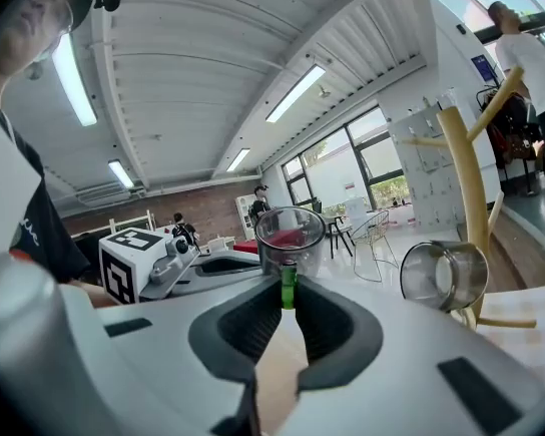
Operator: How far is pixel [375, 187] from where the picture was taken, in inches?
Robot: 113.1
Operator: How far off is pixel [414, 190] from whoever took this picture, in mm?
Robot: 1756
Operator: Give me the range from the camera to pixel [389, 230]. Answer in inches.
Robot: 94.2
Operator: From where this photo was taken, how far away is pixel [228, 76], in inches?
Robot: 57.5
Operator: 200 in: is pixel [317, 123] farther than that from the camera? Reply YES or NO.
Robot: NO
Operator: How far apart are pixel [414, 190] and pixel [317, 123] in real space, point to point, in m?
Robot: 2.611
